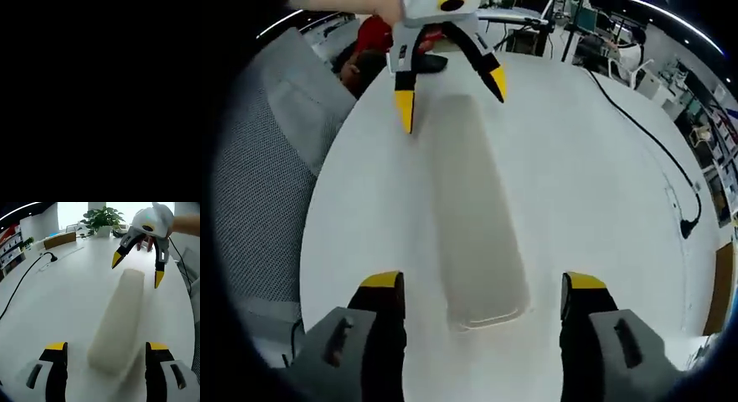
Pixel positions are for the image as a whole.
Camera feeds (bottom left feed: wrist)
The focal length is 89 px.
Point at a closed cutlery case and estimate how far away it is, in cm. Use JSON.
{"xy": [117, 323], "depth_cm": 15.3}
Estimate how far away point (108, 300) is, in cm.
19.1
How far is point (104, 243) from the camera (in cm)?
49.6
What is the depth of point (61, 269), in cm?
27.3
